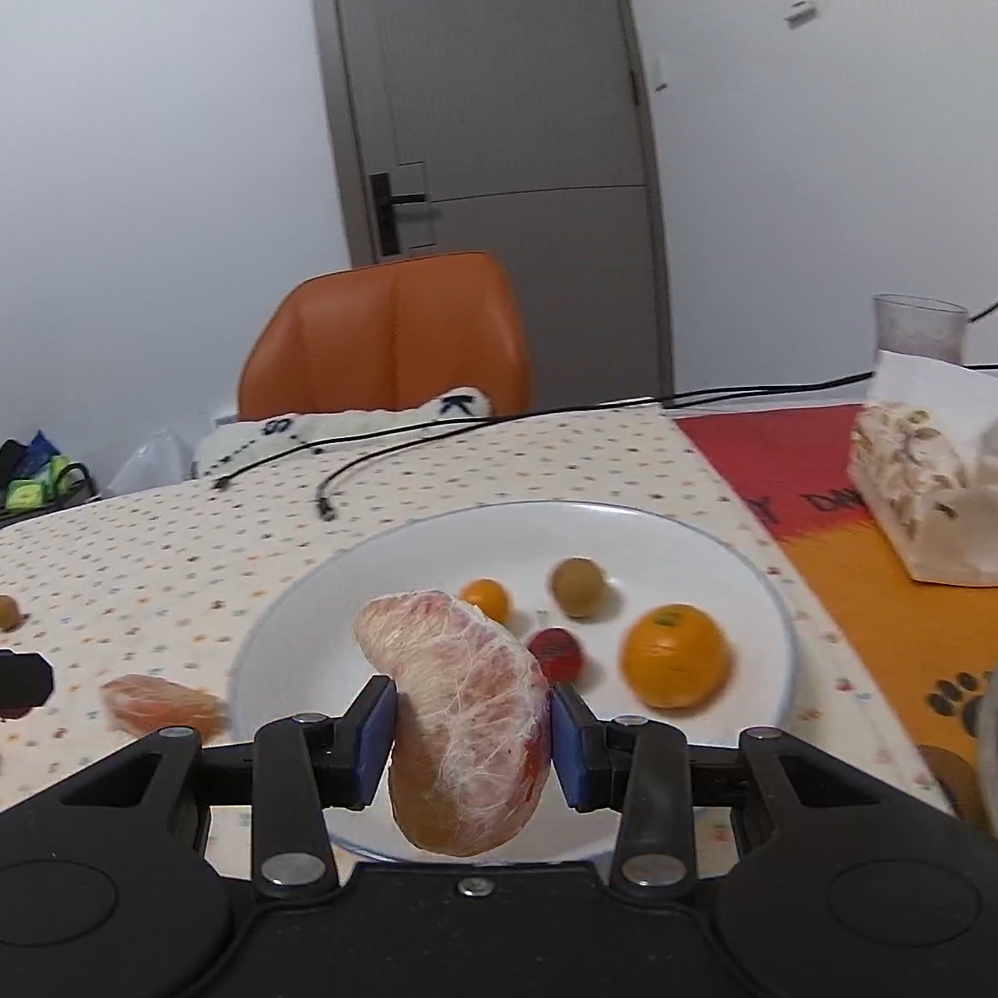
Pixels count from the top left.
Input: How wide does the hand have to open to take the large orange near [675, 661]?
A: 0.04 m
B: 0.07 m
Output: A: 0.04 m
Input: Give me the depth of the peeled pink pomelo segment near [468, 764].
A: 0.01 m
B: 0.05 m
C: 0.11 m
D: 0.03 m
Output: C: 0.11 m
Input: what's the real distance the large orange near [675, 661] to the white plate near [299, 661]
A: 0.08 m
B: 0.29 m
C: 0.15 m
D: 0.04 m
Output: C: 0.15 m
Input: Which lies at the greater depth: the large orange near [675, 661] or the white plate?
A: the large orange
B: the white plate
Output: B: the white plate
